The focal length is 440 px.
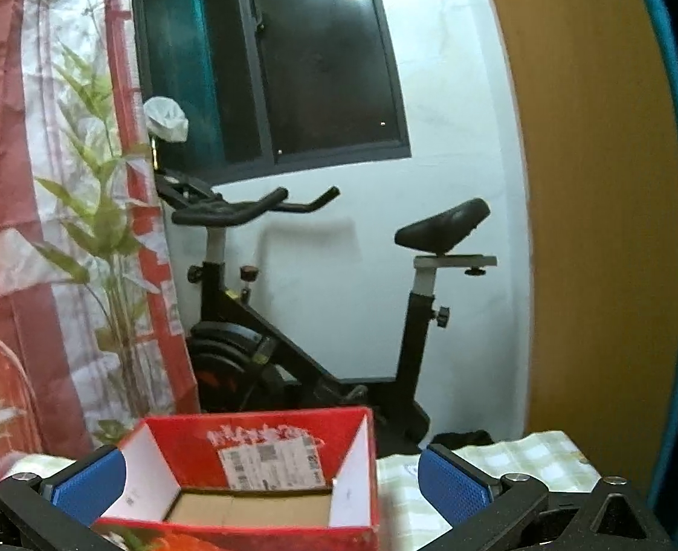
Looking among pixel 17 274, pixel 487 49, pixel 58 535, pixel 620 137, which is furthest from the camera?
pixel 487 49

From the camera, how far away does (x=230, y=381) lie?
1273 millimetres

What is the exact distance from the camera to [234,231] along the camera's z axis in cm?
154.2

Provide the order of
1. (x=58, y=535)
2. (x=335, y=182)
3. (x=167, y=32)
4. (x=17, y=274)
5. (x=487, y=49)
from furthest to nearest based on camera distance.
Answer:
(x=167, y=32)
(x=335, y=182)
(x=487, y=49)
(x=17, y=274)
(x=58, y=535)

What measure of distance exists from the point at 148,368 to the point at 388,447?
0.681 metres

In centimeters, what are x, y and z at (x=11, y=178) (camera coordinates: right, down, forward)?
(-61.9, -21.6, 69.4)

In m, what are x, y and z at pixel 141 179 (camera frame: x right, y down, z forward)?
(-0.497, -0.260, 1.066)

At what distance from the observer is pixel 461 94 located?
125.8cm

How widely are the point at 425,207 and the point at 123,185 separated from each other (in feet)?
2.814

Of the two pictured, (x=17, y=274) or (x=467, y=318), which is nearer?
(x=17, y=274)

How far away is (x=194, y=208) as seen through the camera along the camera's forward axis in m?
1.070

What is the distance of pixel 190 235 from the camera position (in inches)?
53.30

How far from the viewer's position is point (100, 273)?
919 mm

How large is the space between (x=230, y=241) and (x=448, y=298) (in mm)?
758

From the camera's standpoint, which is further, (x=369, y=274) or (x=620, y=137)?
(x=369, y=274)

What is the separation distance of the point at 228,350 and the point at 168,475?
719 mm

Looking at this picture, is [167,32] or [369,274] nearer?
[369,274]

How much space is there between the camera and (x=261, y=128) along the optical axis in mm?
1579

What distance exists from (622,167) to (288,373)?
3.343 ft

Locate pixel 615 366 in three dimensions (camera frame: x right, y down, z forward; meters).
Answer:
(0.500, 0.138, 0.684)

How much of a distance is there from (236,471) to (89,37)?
3.448 feet

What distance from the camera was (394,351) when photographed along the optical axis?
1443 mm

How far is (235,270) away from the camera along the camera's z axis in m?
1.453
